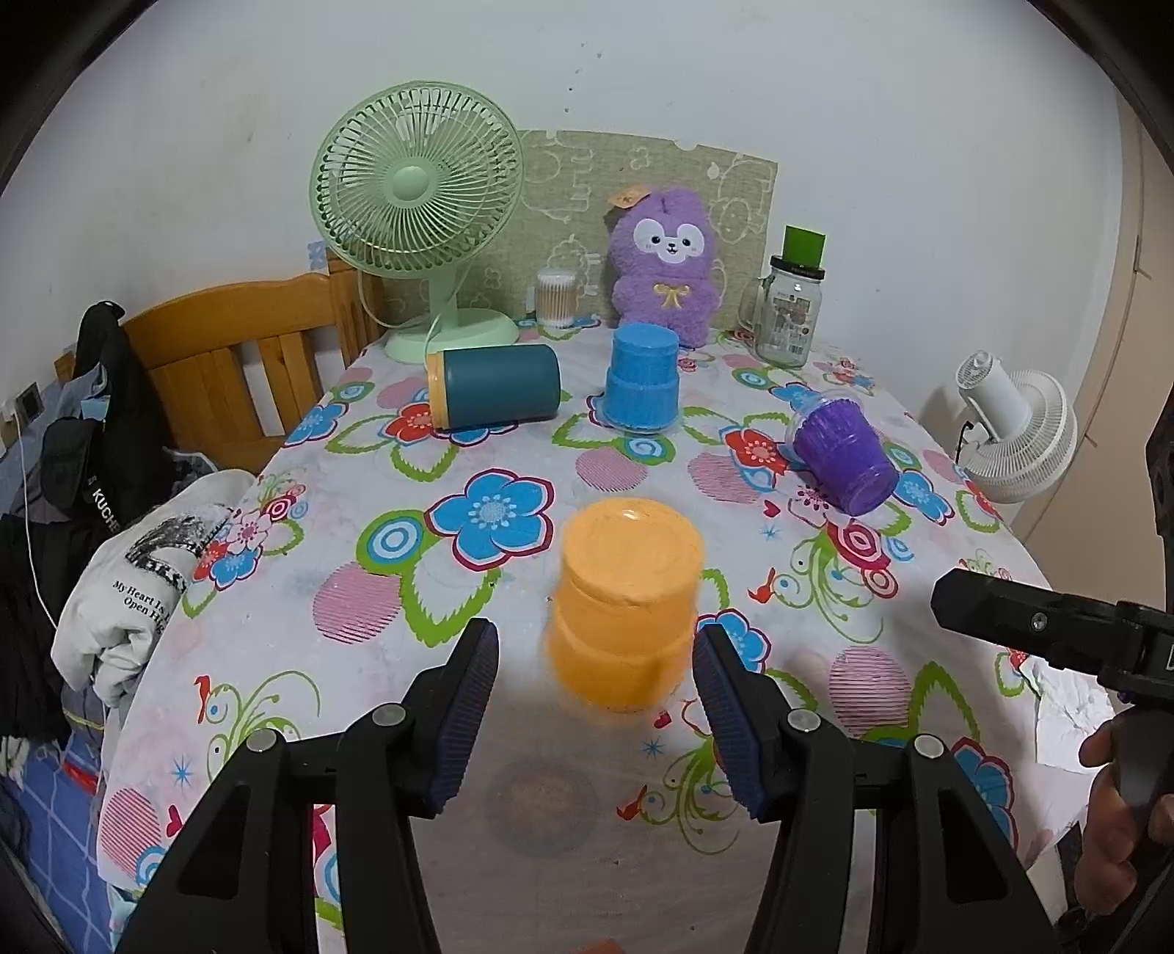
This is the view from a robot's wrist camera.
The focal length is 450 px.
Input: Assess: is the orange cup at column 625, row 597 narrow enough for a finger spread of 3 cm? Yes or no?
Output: no
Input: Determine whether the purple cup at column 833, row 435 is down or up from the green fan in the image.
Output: down
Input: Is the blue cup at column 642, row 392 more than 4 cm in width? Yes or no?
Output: yes
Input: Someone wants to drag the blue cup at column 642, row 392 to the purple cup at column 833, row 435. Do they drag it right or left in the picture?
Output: right
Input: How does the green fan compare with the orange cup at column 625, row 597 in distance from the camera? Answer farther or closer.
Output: farther
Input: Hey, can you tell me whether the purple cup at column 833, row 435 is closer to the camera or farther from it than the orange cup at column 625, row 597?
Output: farther
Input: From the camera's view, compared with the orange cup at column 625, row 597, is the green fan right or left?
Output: left
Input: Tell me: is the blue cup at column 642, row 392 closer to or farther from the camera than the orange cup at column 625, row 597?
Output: farther
